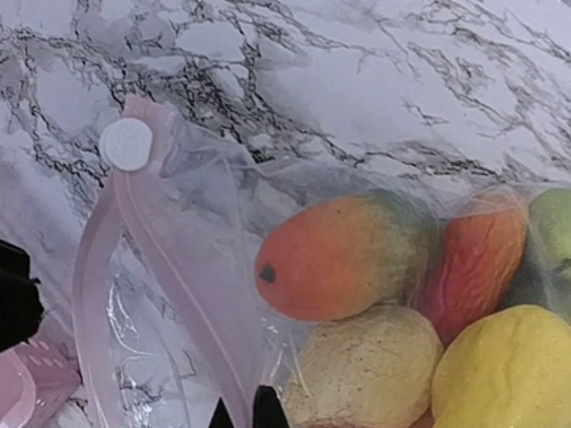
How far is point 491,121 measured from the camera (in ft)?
1.04

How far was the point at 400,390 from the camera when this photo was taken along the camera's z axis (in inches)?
7.44

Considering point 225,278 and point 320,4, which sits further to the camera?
point 320,4

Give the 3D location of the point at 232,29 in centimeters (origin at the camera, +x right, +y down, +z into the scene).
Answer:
(-4.1, -14.6, 33.8)

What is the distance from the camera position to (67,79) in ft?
1.06

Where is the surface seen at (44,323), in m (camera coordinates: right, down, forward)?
(-0.158, 0.075, 0.266)

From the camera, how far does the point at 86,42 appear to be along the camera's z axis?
1.094ft

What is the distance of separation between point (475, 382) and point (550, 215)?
11.9 centimetres

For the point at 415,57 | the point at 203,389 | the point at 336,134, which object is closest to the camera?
the point at 203,389

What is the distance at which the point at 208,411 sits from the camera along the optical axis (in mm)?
254

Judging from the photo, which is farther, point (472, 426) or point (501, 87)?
point (501, 87)

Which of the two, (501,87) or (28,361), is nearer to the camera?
(28,361)

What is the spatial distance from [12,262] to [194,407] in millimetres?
180

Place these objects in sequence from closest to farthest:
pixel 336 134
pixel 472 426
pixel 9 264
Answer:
pixel 9 264, pixel 472 426, pixel 336 134

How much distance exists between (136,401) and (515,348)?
0.698 feet

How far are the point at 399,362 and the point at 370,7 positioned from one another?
0.928 ft

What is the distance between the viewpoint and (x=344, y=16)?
0.34 m

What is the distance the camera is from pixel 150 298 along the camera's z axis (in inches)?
10.76

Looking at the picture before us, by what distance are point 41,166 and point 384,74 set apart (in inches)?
10.51

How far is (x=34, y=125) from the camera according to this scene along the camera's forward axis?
12.16 inches

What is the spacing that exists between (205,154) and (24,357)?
17.7cm

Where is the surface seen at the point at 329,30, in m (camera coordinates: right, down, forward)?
(0.037, -0.144, 0.338)

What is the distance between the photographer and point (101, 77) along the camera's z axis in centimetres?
32.3
